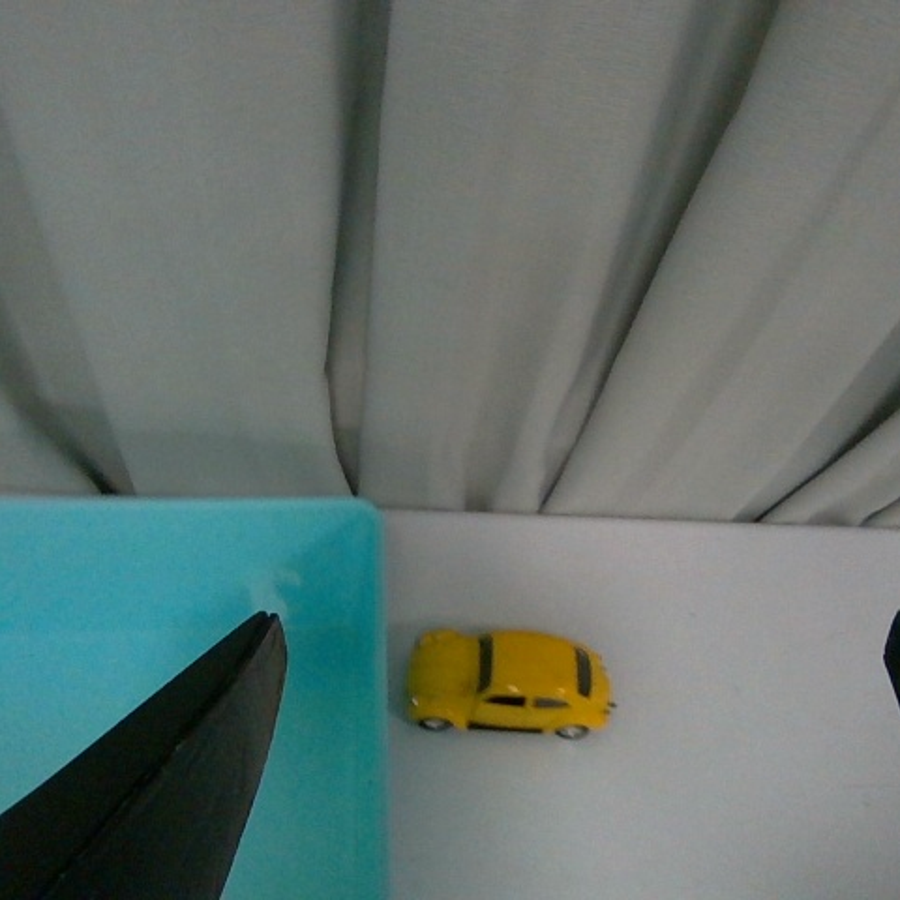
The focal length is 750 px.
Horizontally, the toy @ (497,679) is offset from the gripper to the left.
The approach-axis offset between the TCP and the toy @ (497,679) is 0.177 m.
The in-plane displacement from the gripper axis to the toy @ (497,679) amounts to 0.013 m left and 0.197 m down.
